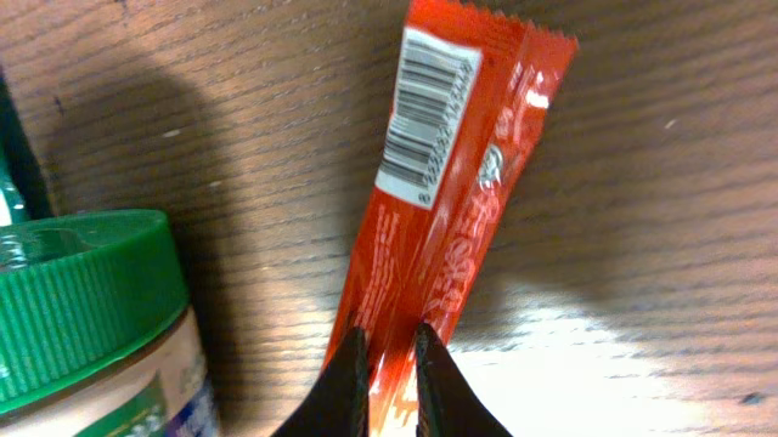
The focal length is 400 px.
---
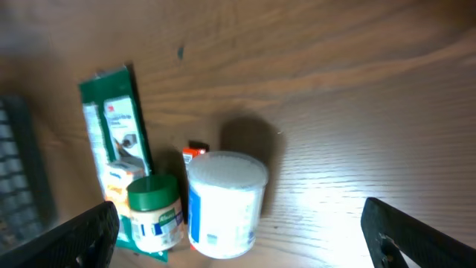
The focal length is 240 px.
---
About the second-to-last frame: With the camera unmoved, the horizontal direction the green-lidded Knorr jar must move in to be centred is right.
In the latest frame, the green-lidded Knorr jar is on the left.
